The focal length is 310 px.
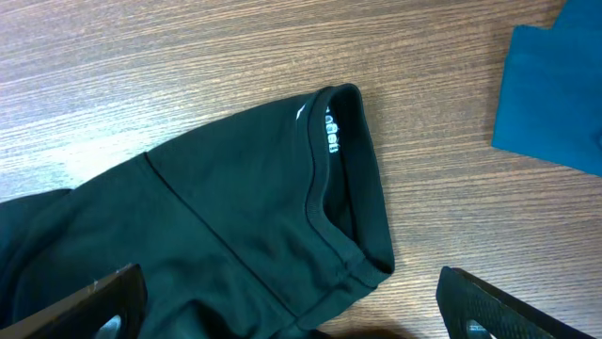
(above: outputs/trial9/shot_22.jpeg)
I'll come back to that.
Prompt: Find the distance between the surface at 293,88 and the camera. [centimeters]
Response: 22.7 cm

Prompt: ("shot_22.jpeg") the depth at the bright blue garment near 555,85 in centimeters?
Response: 19.0 cm

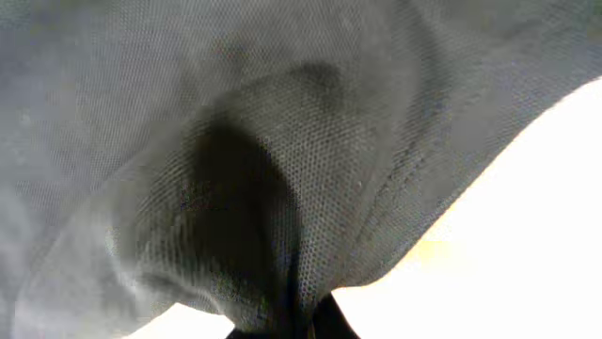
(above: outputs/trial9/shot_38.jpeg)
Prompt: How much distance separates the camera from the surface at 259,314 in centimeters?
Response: 6.3 cm

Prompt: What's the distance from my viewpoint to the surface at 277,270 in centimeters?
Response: 7.4 cm

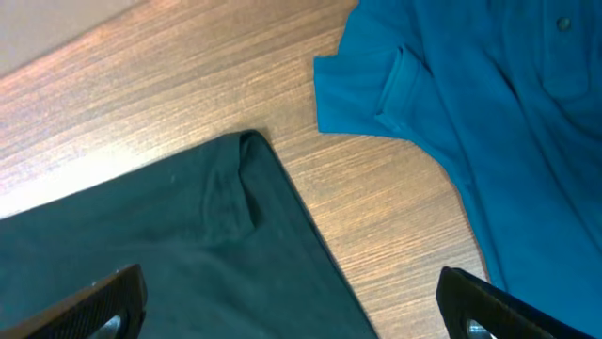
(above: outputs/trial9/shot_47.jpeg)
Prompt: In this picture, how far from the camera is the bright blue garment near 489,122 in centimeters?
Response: 29.2 cm

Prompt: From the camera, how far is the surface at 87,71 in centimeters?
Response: 35.8 cm

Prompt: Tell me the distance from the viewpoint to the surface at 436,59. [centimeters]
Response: 30.1 cm

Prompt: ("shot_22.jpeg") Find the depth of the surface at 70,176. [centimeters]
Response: 25.3 cm

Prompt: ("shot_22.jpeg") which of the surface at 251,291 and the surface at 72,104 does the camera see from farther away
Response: the surface at 72,104

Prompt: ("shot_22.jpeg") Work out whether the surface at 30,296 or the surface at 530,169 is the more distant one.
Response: the surface at 30,296

